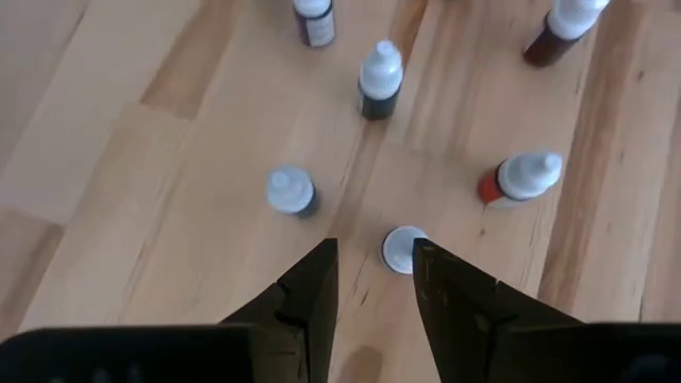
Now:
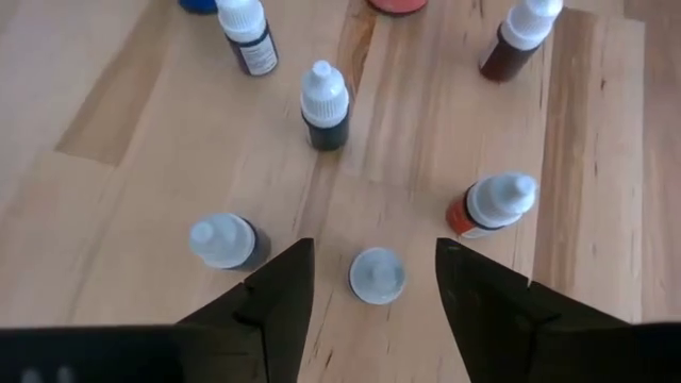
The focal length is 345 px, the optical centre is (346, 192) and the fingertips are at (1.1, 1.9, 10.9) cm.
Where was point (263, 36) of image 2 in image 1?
[327, 11]
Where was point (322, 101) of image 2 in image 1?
[380, 76]
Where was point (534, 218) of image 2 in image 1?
[557, 194]
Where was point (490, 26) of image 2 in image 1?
[537, 14]
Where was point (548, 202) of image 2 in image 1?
[572, 181]
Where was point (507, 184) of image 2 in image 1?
[536, 161]
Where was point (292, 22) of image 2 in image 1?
[351, 0]
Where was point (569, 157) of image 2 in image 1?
[598, 142]
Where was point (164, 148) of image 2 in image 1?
[232, 107]
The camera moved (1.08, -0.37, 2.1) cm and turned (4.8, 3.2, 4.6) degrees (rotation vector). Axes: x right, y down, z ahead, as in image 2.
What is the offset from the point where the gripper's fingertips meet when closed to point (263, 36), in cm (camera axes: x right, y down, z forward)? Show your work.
In image 1: (327, 11)
Lens distortion: small
Without the rotation = (327, 11) rotated by (-4.8, -3.2, -4.6) degrees = (296, 48)
Shift in x = 296 - 263 = 33 px
Pixels from centre = 296 - 346 = -50 px
Depth = (focal length × move right - pixels from centre × move ahead) / shift = (345 × 1.08 - (-50) × 2.1) / 33 = (372.6 - (-105)) / 33 = 477.6 / 33 = 14.5 cm
Right of the camera = (x - centre x) × depth / focal length = (263 - 346) × 14.5 / 345 = -3.5 cm
Down from the camera = (y - centre y) × depth / focal length = (36 - 192) × 14.5 / 345 = -6.6 cm
Offset = (right, down, depth) - fingertips = (-3.5, -6.6, 14.5) - (1.1, 1.9, 10.9) = (-4.6, -8.5, 3.6) cm
Would the fingertips close on that exact spot? no
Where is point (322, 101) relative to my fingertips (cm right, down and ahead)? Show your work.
In image 1: (380, 76)
Lens distortion: small
Without the rotation = (380, 76) rotated by (-4.8, -3.2, -4.6) degrees = (352, 106)
Shift in x = 352 - 322 = 30 px
Pixels from centre = 352 - 346 = 6 px
Depth = (focal length × move right - pixels from centre × move ahead) / shift = (345 × 1.08 - 6 × 2.1) / 30 = (372.6 - 12.6) / 30 = 360 / 30 = 12.0 cm
Right of the camera = (x - centre x) × depth / focal length = (322 - 346) × 12.0 / 345 = -0.8 cm
Down from the camera = (y - centre y) × depth / focal length = (101 - 192) × 12.0 / 345 = -3.2 cm
Offset = (right, down, depth) - fingertips = (-0.8, -3.2, 12.0) - (1.1, 1.9, 10.9) = (-1.9, -5.1, 1.1) cm
Would the fingertips close on that exact spot? no
